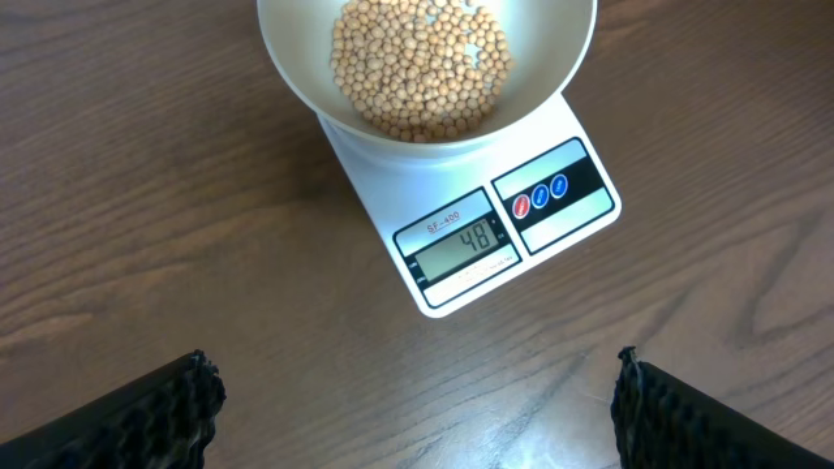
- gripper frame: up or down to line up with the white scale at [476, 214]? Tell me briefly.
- You'd move down.
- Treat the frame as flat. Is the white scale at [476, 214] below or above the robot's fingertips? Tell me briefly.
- In the frame, the white scale at [476, 214] is above the robot's fingertips.
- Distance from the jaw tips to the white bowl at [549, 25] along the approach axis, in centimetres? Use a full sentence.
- Counting only the direction the gripper points, the white bowl at [549, 25] is ahead of the jaw tips by 19.3 cm.
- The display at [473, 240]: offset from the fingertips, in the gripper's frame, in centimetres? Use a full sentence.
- Move the gripper 3.4 cm to the right, 5.1 cm down and 17.3 cm forward.
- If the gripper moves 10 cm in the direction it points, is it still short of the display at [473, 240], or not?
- Yes
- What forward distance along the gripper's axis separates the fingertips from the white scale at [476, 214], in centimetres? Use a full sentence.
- Ignoring sideways offset, the white scale at [476, 214] is ahead of the fingertips along the tool axis by 18.1 cm.
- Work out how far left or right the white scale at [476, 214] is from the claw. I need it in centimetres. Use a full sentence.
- The side offset from the fingertips to the white scale at [476, 214] works out to 3.6 cm to the right.
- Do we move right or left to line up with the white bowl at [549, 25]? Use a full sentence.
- To grasp the white bowl at [549, 25], the jaws have to slide right.
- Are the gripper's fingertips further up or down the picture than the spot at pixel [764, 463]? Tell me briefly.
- In the picture, the gripper's fingertips appear further up.
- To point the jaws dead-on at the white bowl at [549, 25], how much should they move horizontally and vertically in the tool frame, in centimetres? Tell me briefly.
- Move 7.2 cm to the right and 7.4 cm up.
